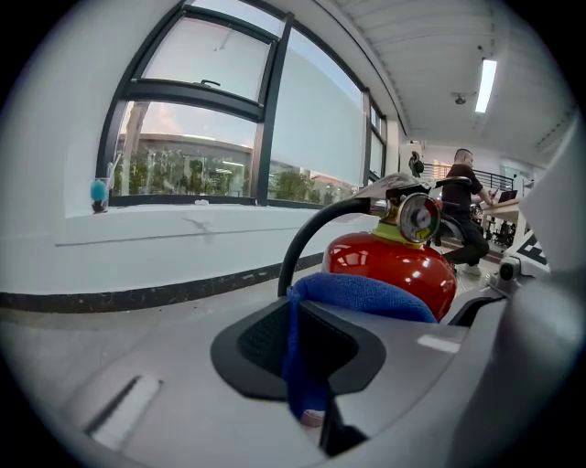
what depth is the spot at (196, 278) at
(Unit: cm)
48.8 centimetres

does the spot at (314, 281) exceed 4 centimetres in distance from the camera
Yes

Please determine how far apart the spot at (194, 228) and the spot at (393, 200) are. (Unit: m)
0.571 metres

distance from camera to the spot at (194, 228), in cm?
45.5 centimetres

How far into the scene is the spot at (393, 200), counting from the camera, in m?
0.098 metres

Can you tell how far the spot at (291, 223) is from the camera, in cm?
75.7 centimetres

